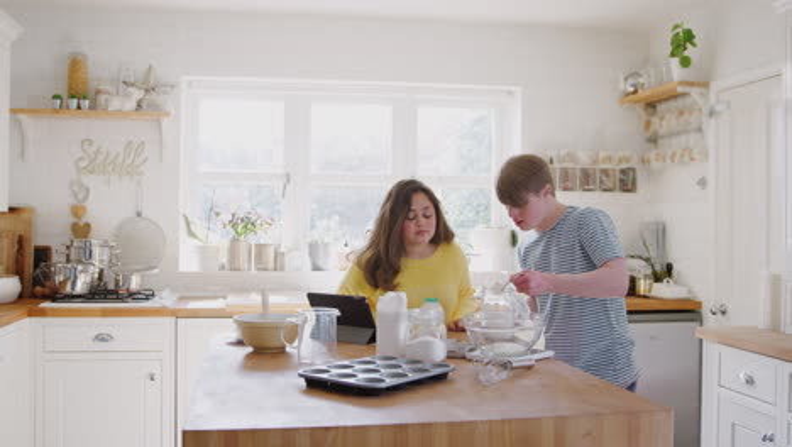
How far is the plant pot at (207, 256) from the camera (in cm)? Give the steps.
Edge pixels: (207, 243), (207, 271)
Real size ≈ 15.6 cm
Size in pixels = 271 - 243 = 28 px
Focal length ≈ 740 px
Depth = focal length · real size / size in pixels = 740 · 15.6 / 28 = 412.3 cm
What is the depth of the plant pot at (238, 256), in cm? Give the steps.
Edge pixels: (238, 238), (238, 271)
Real size ≈ 18.8 cm
Size in pixels = 271 - 238 = 33 px
Depth = focal length · real size / size in pixels = 740 · 18.8 / 33 = 421.6 cm
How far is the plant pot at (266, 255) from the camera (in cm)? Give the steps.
Edge pixels: (264, 243), (264, 271)
Real size ≈ 16.1 cm
Size in pixels = 271 - 243 = 28 px
Depth = focal length · real size / size in pixels = 740 · 16.1 / 28 = 425.5 cm
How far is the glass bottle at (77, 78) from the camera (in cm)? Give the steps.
Edge pixels: (77, 52), (77, 98)
Real size ≈ 24.9 cm
Size in pixels = 98 - 52 = 46 px
Depth = focal length · real size / size in pixels = 740 · 24.9 / 46 = 400.6 cm
